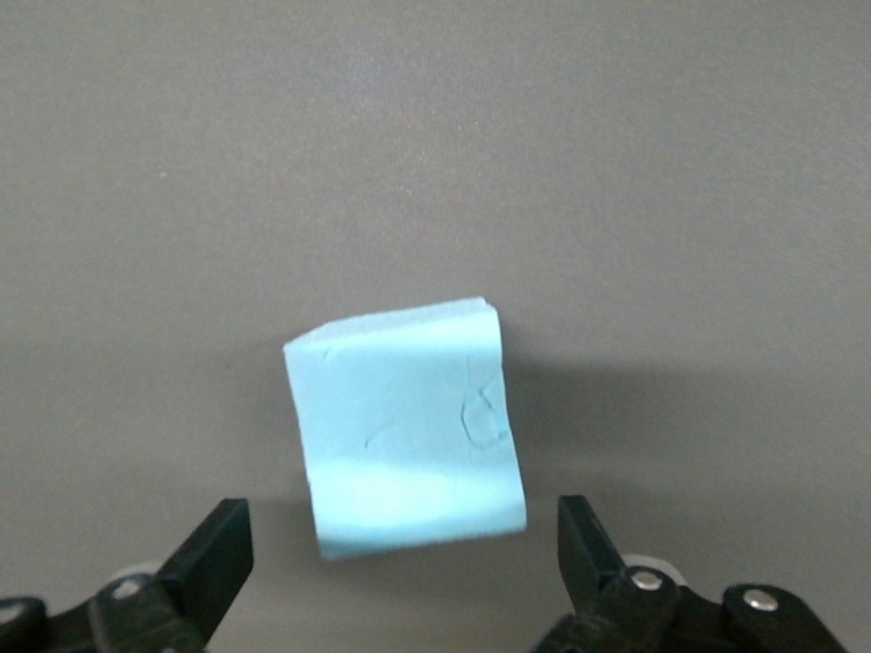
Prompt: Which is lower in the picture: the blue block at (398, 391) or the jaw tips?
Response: the jaw tips

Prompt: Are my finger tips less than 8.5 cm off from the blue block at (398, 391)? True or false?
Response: true

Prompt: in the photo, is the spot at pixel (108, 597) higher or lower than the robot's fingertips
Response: lower

